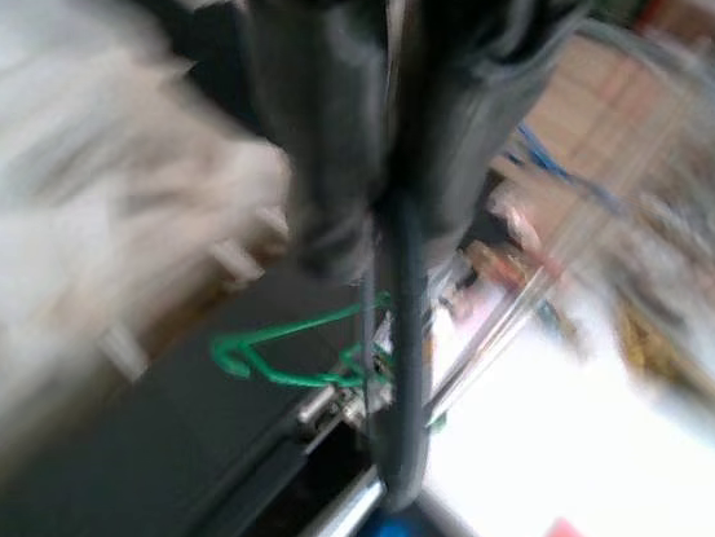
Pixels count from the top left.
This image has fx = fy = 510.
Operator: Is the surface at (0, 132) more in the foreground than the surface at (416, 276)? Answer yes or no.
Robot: No
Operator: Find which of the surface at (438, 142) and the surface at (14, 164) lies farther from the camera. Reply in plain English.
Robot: the surface at (14, 164)
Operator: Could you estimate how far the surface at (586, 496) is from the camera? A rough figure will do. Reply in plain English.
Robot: Depth: 103cm.
